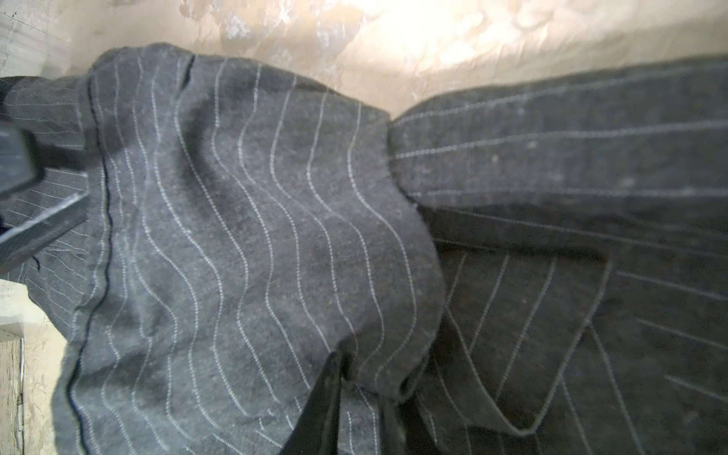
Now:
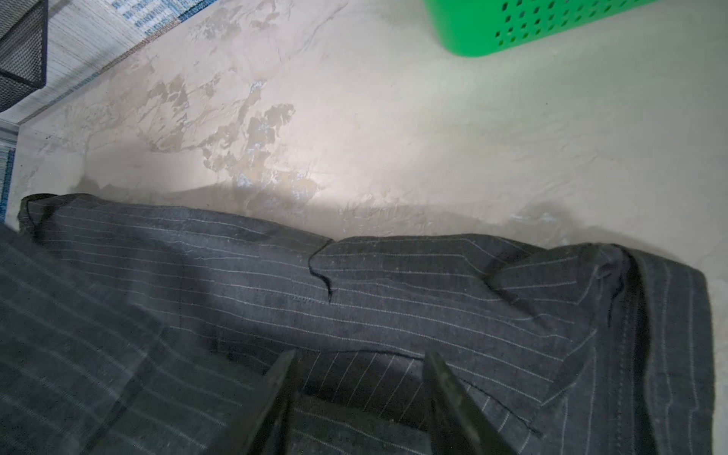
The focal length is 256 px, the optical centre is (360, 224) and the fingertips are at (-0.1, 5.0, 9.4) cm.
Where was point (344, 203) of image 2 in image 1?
[418, 40]
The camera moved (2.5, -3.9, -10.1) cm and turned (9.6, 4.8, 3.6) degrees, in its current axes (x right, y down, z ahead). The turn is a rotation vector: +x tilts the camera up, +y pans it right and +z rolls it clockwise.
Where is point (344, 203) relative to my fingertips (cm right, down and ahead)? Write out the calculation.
In image 1: (418, 40)
Lens distortion: small
Corrected for the turn = (418, 40) rotated by (-9.6, -4.8, -3.6) degrees = (382, 98)
Parallax in y = 98 - 203 = -105 px
Pixels from centre = 98 - 224 = -126 px
Depth = (focal length * move down - pixels from centre * move ahead) / parallax = (256 * (-3.9) - (-126) * (-10.1)) / (-105) = (-998.4 - 1272.6) / (-105) = -2271 / (-105) = 21.6 cm
Right of the camera = (x - centre x) * depth / focal length = (344 - 360) * 21.6 / 256 = -1.4 cm
Down from the camera = (y - centre y) * depth / focal length = (203 - 224) * 21.6 / 256 = -1.8 cm
Offset = (right, down, depth) - fingertips = (-1.4, -1.8, 21.6) - (-0.1, 5.0, 9.4) = (-1.3, -6.8, 12.2) cm
Between the fingers? no
